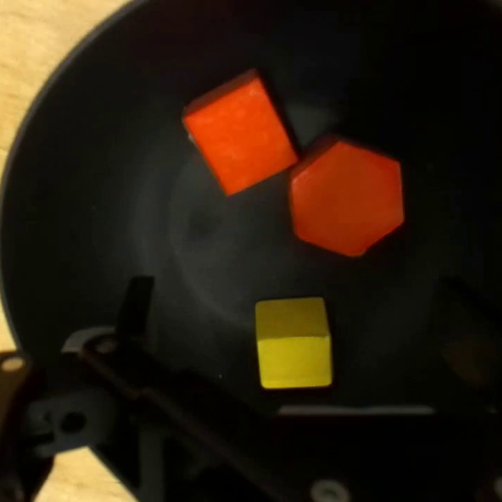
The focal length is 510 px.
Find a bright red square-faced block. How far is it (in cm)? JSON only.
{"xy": [241, 135], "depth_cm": 16.5}
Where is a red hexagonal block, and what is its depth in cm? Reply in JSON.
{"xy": [348, 199], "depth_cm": 17.1}
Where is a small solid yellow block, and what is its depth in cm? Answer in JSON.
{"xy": [293, 346], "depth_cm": 19.1}
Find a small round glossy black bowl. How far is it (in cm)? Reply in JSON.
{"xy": [78, 201], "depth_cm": 16.3}
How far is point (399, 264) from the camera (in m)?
0.195
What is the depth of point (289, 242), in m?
0.201
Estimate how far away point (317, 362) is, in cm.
19.2
